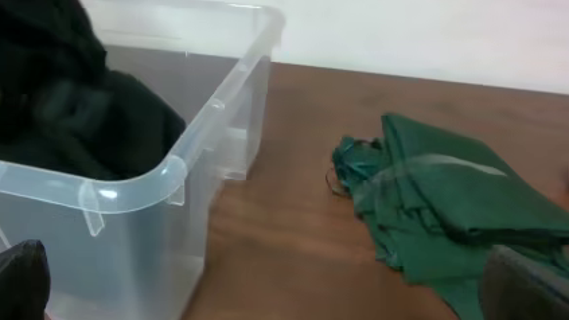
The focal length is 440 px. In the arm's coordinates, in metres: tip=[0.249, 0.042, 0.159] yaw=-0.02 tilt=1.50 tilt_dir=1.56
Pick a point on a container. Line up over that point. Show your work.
Container: pixel (180, 168)
Going straight down, the gripper lands: below the picture
Offset right in the picture ≈ -0.037 m
Offset up in the picture ≈ 0.089 m
Picture right, in the arm's axes = (cos(yaw), sin(yaw)) = (cos(-0.02), sin(-0.02)) = (1.000, -0.020)
Picture up, in the arm's axes = (-sin(yaw), cos(yaw)) = (0.020, 1.000)
Move = offset right × picture right + offset up × picture up = -0.037 × (1.000, -0.020) + 0.089 × (0.020, 1.000) = (-0.035, 0.090) m
New position = tip + move = (0.249, 0.042) + (-0.035, 0.090) = (0.214, 0.132) m
Length of the move = √((-0.035)² + 0.090²) = 0.097 m
Already lined up (within 0.02 m)? 0.097 ≥ 0.02, so no
